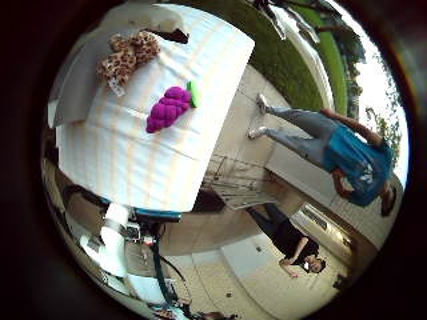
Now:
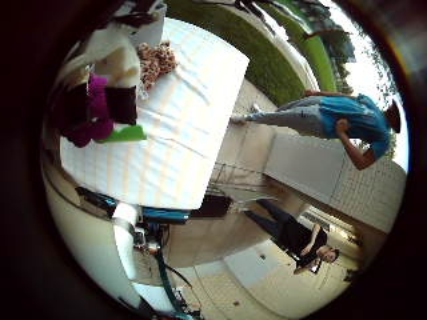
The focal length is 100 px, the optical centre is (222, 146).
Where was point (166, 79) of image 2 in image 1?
[146, 68]
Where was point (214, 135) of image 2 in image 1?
[206, 134]
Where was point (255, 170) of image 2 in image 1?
[257, 164]
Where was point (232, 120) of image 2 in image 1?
[235, 109]
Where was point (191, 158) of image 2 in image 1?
[179, 161]
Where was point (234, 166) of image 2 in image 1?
[235, 159]
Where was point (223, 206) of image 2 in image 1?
[221, 201]
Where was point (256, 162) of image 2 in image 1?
[259, 156]
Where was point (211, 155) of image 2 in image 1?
[202, 157]
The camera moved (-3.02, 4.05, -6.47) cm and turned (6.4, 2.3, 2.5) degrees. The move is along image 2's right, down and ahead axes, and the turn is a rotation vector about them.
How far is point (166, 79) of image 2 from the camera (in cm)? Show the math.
Match in image 1: (146, 68)
Lens distortion: too large to triangulate
Depth by eye ≈ 24.6 cm
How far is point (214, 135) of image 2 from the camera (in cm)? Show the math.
Match in image 1: (206, 134)
Lens distortion: small
With the camera's turn undone = (206, 134) rotated by (-6.4, -2.3, -2.5) degrees = (202, 146)
Shift in x = 202 - 214 = -12 px
Pixels from centre = 202 - 222 = -20 px
Depth = (focal length · move right - pixels from centre · move ahead) / shift = (100 · (-3.02) - (-20) · (-6.47)) / (-12) = (-302 - 129.4) / (-12) = -431.4 / (-12) = 35.9 cm
